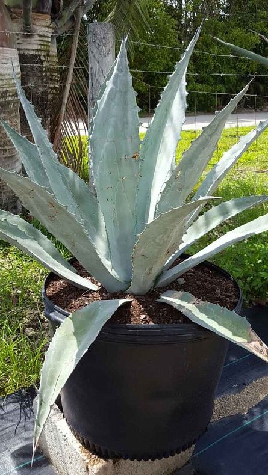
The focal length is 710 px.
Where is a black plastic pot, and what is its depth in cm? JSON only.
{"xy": [142, 386], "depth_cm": 160.5}
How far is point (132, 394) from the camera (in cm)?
161.6
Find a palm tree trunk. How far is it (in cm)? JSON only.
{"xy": [34, 65], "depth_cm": 314.4}
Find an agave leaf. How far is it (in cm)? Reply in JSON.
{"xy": [117, 162], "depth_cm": 161.9}
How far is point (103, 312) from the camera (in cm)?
152.5
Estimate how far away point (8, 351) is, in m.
2.184
